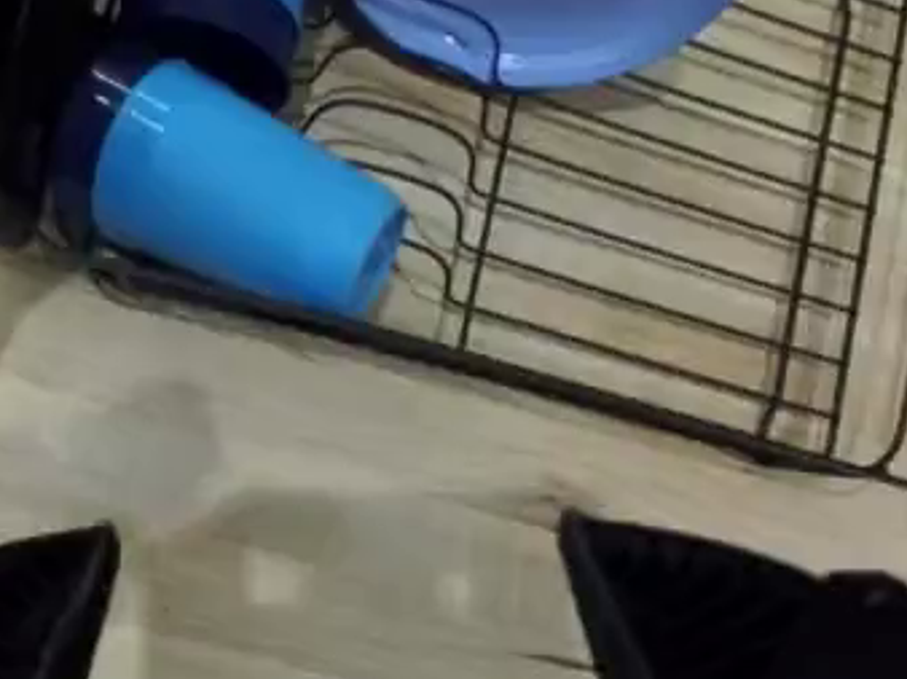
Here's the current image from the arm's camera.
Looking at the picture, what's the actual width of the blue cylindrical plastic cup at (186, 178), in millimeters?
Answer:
65 millimeters
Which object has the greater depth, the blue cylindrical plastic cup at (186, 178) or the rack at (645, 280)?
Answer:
the rack
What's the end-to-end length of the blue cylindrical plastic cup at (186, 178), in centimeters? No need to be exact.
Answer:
13 centimeters
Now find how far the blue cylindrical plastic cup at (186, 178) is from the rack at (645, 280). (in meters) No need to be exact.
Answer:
0.24 meters
